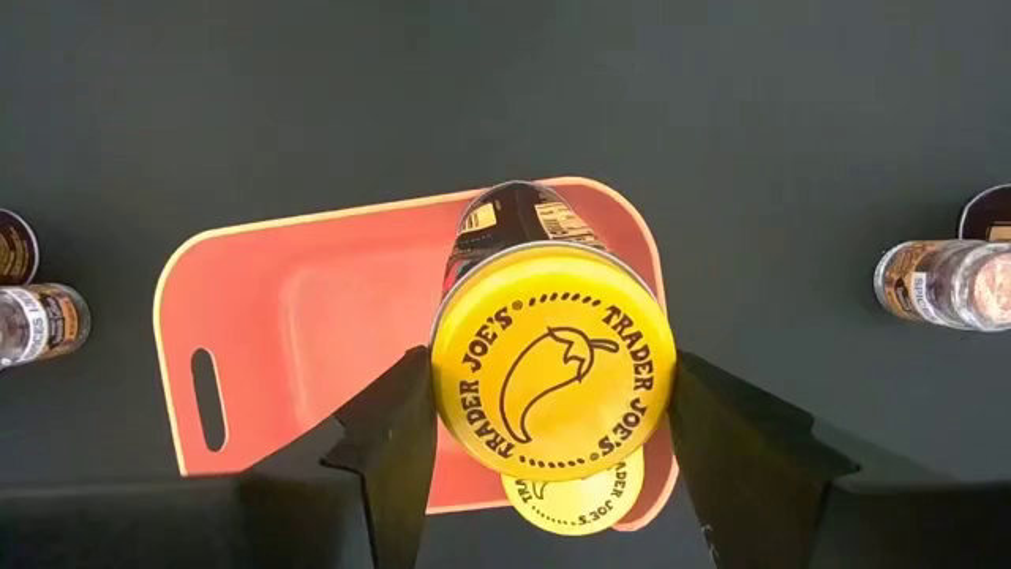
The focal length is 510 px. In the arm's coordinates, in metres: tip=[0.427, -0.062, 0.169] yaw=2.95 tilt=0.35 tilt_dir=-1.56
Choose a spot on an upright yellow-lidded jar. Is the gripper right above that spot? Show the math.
Upright yellow-lidded jar: pixel (553, 380)
Going straight down, the gripper lands at: (556, 373)
Offset right in the picture ≈ -0.001 m
Offset up in the picture ≈ 0.001 m
Picture right, in the arm's axes = (cos(yaw), sin(yaw)) = (cos(2.95), sin(2.95)) = (-0.982, 0.190)
Picture up, in the arm's axes = (-sin(yaw), cos(yaw)) = (-0.190, -0.982)
Move = offset right · picture right + offset up · picture up = -0.001 · (-0.982, 0.190) + 0.001 · (-0.190, -0.982) = (0.001, -0.001) m
New position = tip + move = (0.427, -0.062) + (0.001, -0.001) = (0.428, -0.063) m
Length of the move = √(0.001² + (-0.001)²) = 0.001 m
Lined up (within 0.02 m)? 0.001 < 0.02, so yes
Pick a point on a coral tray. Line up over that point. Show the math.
Coral tray: pixel (316, 318)
Going straight down, the gripper lands at: (556, 373)
Offset right in the picture ≈ -0.129 m
Offset up in the picture ≈ -0.003 m
Picture right, in the arm's axes = (cos(yaw), sin(yaw)) = (cos(2.95), sin(2.95)) = (-0.982, 0.190)
Picture up, in the arm's axes = (-sin(yaw), cos(yaw)) = (-0.190, -0.982)
Move = offset right · picture right + offset up · picture up = -0.129 · (-0.982, 0.190) + (-0.003) · (-0.190, -0.982) = (0.127, -0.022) m
New position = tip + move = (0.427, -0.062) + (0.127, -0.022) = (0.554, -0.084) m
Length of the move = √(0.127² + (-0.022)²) = 0.129 m
Lined up before moving (within 0.02 m)? 0.129 ≥ 0.02, so no
